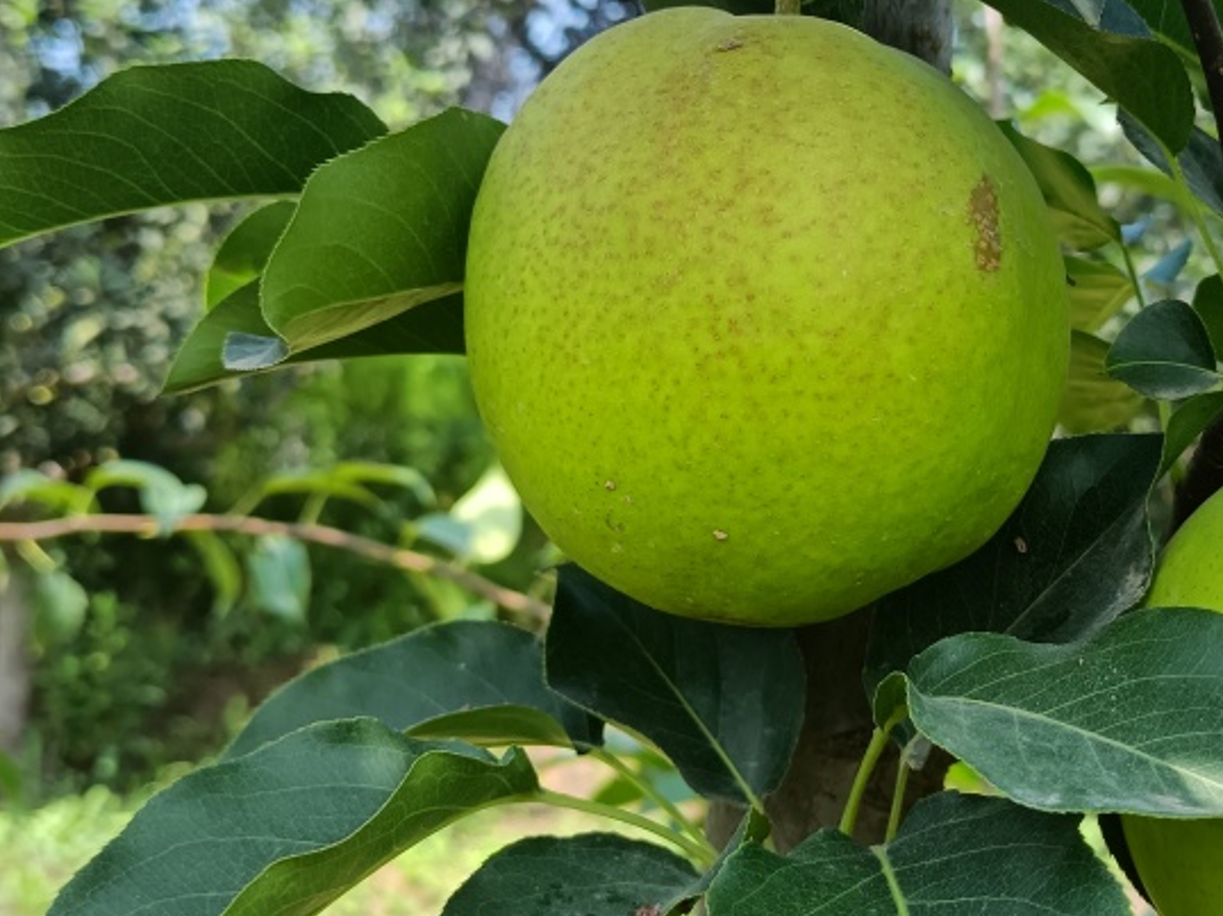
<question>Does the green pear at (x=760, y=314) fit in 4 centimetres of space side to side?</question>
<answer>No</answer>
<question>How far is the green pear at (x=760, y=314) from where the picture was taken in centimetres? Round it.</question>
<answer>32 centimetres</answer>
